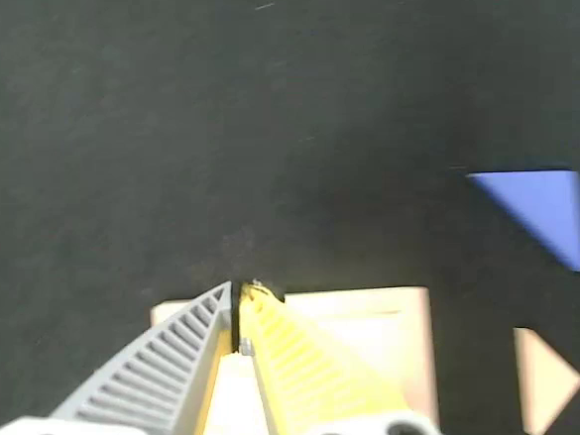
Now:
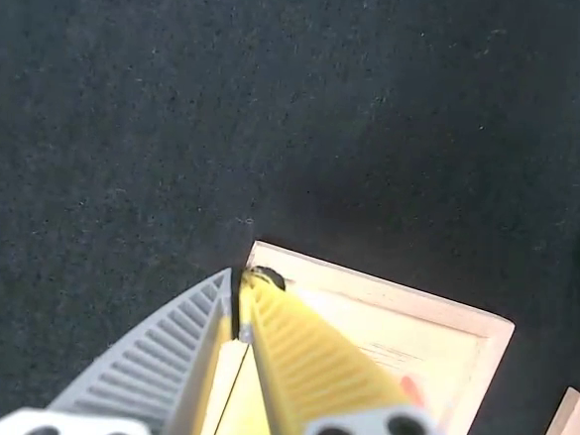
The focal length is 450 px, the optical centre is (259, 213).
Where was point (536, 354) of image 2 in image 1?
[460, 296]
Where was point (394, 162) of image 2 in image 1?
[245, 179]
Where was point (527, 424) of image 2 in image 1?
[489, 367]
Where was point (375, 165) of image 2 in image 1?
[230, 188]
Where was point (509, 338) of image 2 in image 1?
[422, 291]
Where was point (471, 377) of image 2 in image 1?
[404, 339]
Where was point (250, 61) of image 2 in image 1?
[91, 149]
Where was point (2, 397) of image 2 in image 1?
out of view
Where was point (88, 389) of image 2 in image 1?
on the gripper
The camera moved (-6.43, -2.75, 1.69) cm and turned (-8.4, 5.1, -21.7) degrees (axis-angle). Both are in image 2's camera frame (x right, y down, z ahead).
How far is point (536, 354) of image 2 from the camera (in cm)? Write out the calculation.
In image 1: (460, 296)
Lens distortion: small
With the camera's turn undone = (460, 296) rotated by (8.4, -5.1, 21.7) degrees = (380, 286)
Shift in x = 380 - 536 = -156 px
Pixels from centre = 380 - 259 = 121 px
Depth = (focal length * move right - pixels from centre * move ahead) / shift = (450 * (-6.43) - 121 * 1.69) / (-156) = (-2893.5 - 204.49) / (-156) = -3097.99 / (-156) = 19.9 cm
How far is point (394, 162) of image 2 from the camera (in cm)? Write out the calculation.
In image 1: (245, 179)
Lens distortion: small
With the camera's turn undone = (245, 179) rotated by (8.4, -5.1, 21.7) degrees = (231, 102)
Shift in x = 231 - 394 = -163 px
Pixels from centre = 231 - 259 = -28 px
Depth = (focal length * move right - pixels from centre * move ahead) / shift = (450 * (-6.43) - (-28) * 1.69) / (-163) = (-2893.5 - (-47.32)) / (-163) = -2846.18 / (-163) = 17.5 cm
